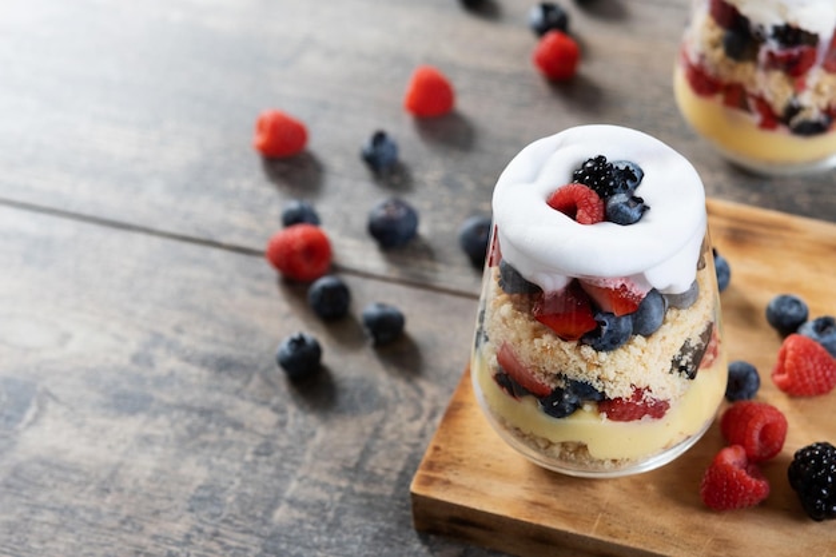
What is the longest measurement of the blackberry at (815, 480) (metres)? 0.025 metres
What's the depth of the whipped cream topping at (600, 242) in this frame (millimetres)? 479 millimetres
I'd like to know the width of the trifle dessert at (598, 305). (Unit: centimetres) 7.3 centimetres
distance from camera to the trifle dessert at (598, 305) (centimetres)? 49.0 centimetres
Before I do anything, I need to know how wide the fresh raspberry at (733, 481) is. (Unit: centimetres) 2.2 centimetres
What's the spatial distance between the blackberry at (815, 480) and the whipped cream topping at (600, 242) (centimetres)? 11.7 centimetres
